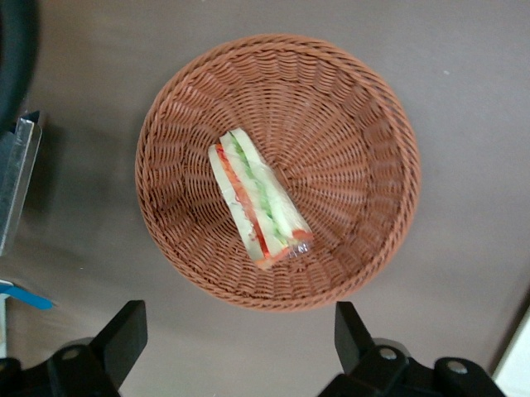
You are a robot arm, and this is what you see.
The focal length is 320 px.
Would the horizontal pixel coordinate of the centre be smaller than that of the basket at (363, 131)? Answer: yes
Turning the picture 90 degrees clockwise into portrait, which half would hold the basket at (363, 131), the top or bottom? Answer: bottom
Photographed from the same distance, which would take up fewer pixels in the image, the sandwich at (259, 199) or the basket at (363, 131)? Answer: the sandwich
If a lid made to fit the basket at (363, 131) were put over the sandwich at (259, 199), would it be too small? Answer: no
